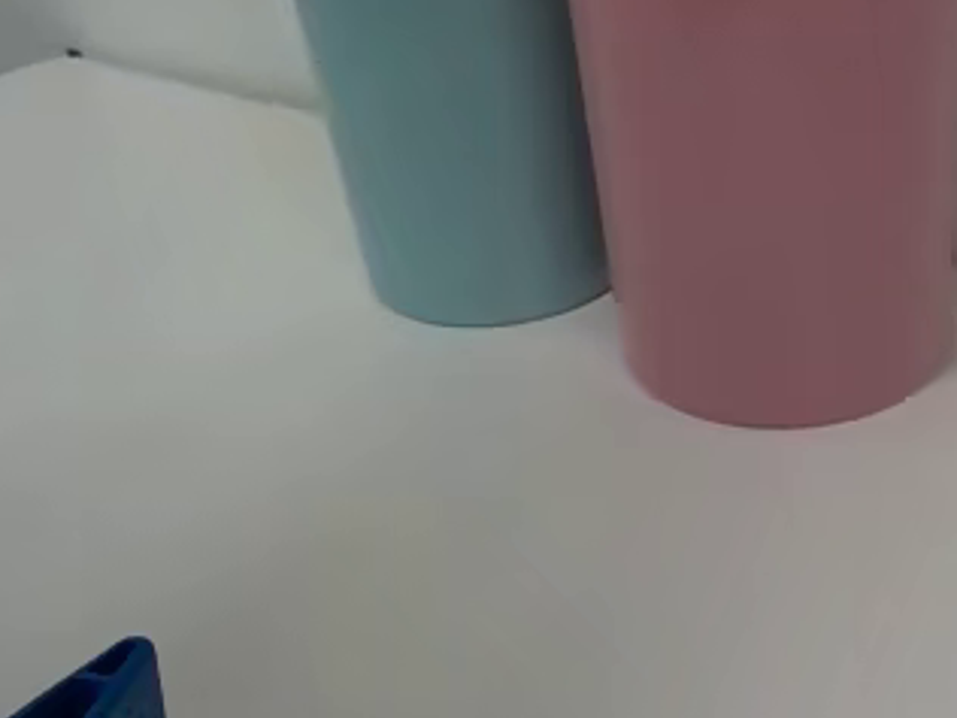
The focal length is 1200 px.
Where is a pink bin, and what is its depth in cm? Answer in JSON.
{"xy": [764, 49], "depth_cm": 40.6}
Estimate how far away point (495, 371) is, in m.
0.55
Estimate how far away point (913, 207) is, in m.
0.46
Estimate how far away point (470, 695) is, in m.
0.39
